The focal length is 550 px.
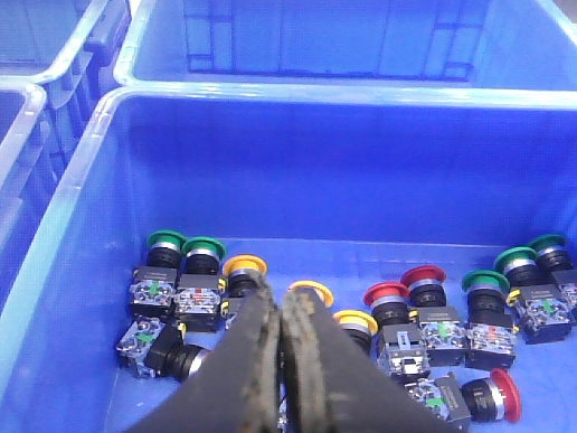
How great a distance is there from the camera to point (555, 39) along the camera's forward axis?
55.0cm

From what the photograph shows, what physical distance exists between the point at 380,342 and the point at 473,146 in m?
0.176

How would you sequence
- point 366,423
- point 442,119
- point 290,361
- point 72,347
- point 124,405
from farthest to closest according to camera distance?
1. point 442,119
2. point 124,405
3. point 72,347
4. point 290,361
5. point 366,423

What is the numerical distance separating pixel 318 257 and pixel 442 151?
147 millimetres

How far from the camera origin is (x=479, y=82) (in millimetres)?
720

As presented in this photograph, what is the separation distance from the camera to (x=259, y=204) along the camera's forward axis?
491mm

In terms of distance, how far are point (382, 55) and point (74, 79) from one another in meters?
0.415

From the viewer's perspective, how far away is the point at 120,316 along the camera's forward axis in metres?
0.421

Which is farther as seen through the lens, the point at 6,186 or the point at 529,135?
the point at 529,135

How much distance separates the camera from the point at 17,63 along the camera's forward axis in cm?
71.2

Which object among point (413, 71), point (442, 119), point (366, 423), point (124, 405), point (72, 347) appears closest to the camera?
point (366, 423)

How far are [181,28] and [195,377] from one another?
2.150 feet

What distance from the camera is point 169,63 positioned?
61.2cm

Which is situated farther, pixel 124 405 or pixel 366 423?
pixel 124 405

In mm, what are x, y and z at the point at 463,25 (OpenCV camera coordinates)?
(224, -245, 710)

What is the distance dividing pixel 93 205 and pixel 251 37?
1.382ft

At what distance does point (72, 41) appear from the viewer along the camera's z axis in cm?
47.5

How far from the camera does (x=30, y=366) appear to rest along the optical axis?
0.885 feet

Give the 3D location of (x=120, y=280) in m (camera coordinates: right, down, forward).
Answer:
(-0.129, 0.049, 0.423)

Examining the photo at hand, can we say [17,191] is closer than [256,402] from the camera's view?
No

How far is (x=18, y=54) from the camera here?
0.707m

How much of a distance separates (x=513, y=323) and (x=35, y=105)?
0.413 m

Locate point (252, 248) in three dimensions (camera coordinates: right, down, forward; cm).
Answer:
(-3.4, 3.0, 51.5)
